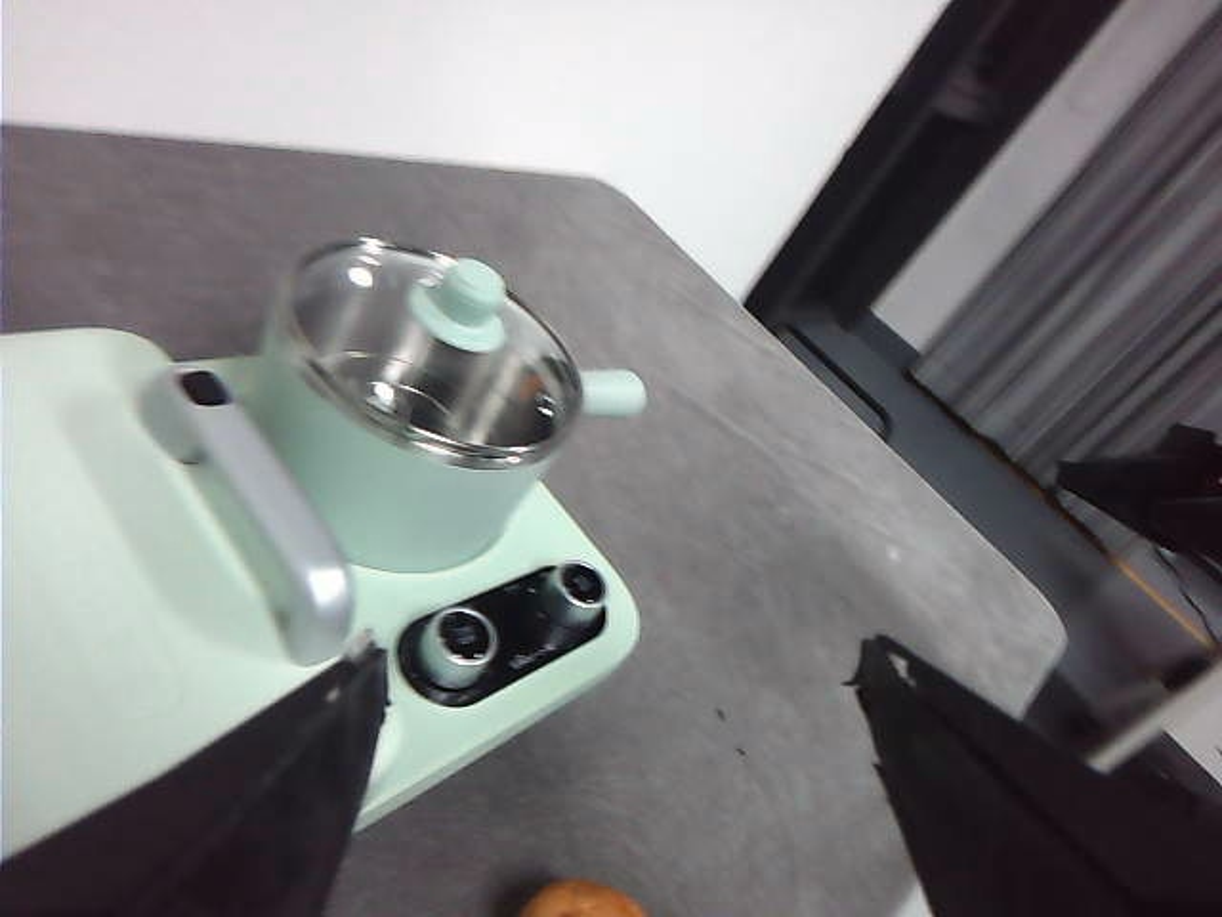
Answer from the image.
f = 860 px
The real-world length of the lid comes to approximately 14.7 centimeters.
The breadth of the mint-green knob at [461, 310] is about 4.2 centimeters.
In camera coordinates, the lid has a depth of 44.1 centimeters.
